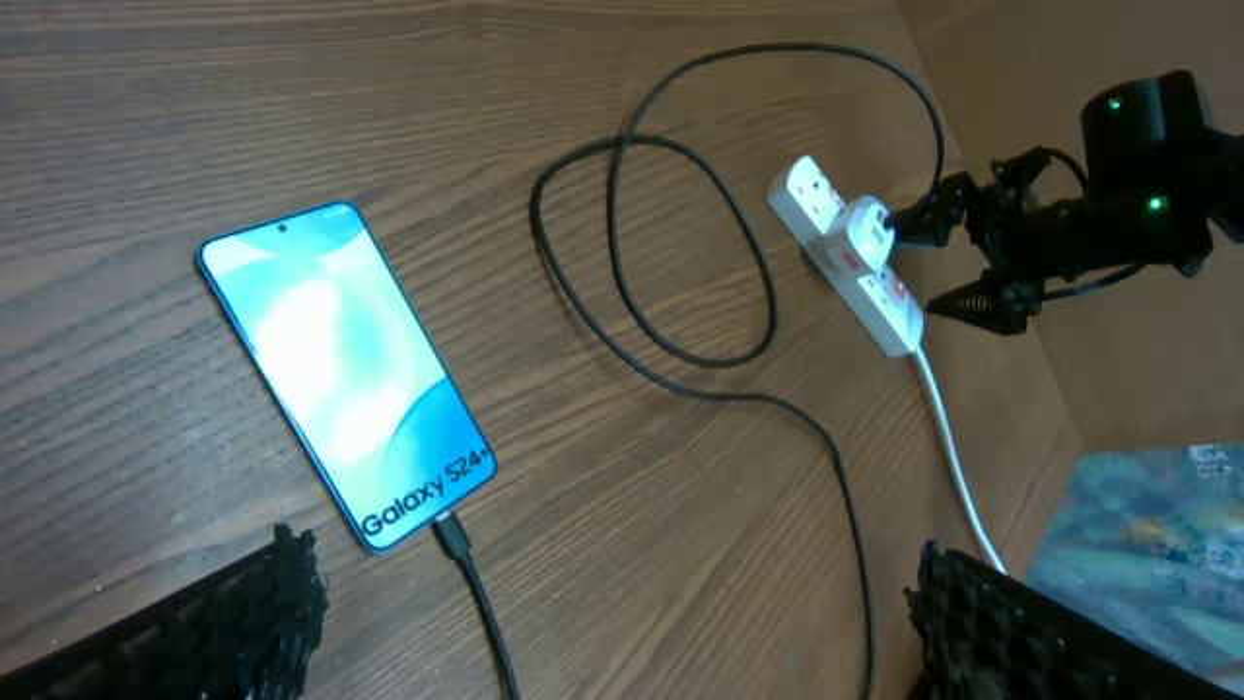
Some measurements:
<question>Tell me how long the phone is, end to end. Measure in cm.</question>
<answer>Approximately 15.6 centimeters.</answer>
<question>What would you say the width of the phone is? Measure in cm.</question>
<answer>Approximately 7.3 centimeters.</answer>
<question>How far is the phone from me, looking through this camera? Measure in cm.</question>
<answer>Approximately 28.9 centimeters.</answer>
